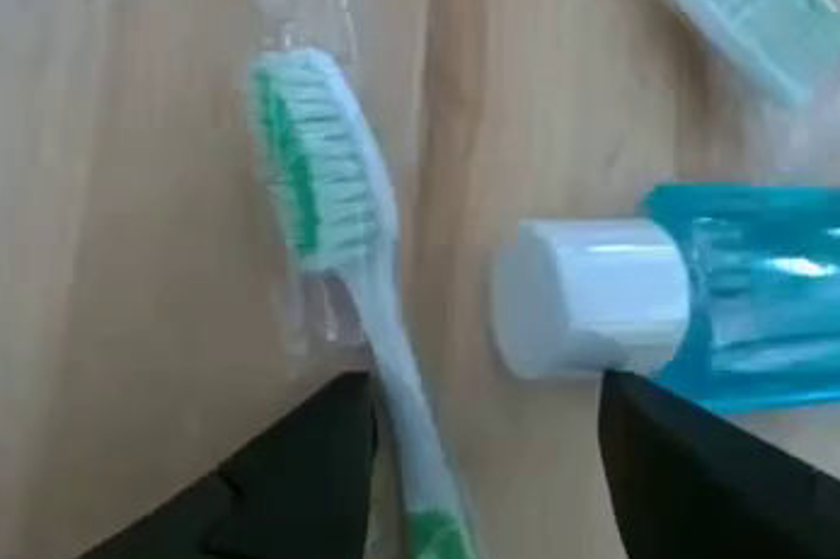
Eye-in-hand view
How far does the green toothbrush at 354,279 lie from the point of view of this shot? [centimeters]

9.7

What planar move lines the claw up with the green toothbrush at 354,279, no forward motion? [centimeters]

1.7 to the left, 2.0 up

